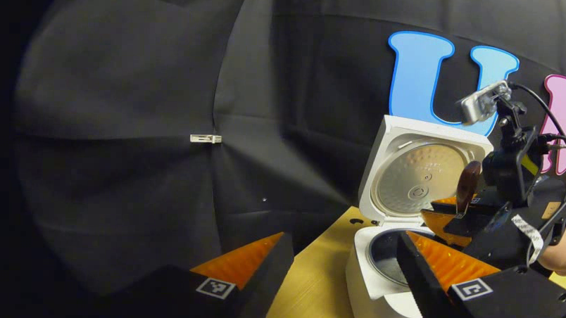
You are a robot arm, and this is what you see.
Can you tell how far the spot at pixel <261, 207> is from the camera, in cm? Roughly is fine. 81 cm.
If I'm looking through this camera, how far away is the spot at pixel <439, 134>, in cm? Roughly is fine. 29 cm.
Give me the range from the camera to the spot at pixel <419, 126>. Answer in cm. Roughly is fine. 30 cm.
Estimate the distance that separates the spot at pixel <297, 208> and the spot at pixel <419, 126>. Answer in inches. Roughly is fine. 24 in.
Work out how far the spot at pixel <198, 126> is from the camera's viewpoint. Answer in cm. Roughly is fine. 62 cm.
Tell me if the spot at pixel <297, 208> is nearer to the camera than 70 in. Yes.
